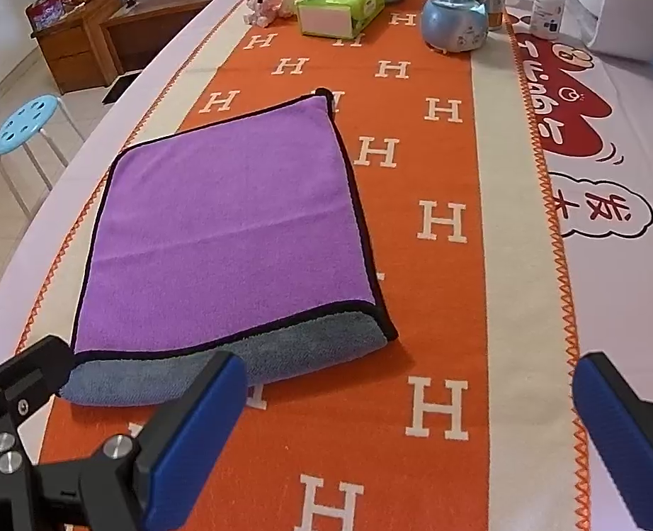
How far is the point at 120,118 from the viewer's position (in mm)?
578

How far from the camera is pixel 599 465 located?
244 mm

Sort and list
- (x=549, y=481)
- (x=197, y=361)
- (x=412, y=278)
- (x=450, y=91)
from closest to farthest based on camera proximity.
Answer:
(x=549, y=481) < (x=197, y=361) < (x=412, y=278) < (x=450, y=91)

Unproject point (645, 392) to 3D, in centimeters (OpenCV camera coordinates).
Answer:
(24.6, 10.8, 26.5)

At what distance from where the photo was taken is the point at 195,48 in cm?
67.1

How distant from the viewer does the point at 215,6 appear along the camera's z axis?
2.581 feet

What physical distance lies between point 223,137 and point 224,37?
0.31m

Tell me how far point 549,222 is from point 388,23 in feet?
1.52

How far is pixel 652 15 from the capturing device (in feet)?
1.42

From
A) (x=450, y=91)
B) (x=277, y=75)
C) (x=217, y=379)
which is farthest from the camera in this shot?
(x=277, y=75)

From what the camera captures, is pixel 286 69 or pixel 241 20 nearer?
pixel 286 69

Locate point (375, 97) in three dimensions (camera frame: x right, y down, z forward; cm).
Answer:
(5.7, -20.9, 51.1)

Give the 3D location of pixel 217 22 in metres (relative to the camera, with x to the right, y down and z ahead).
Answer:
(-0.232, -0.457, 0.728)

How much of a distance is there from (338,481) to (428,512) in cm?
6.5

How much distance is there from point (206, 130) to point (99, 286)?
230 mm

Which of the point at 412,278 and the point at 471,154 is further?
the point at 471,154

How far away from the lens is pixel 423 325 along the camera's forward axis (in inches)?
13.15

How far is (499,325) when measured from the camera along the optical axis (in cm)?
32.3

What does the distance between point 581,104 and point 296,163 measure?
1.238ft

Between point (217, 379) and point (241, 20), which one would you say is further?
point (241, 20)

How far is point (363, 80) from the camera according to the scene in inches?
21.19

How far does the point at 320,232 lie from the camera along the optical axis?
15.53 inches

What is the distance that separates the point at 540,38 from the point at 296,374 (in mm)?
634
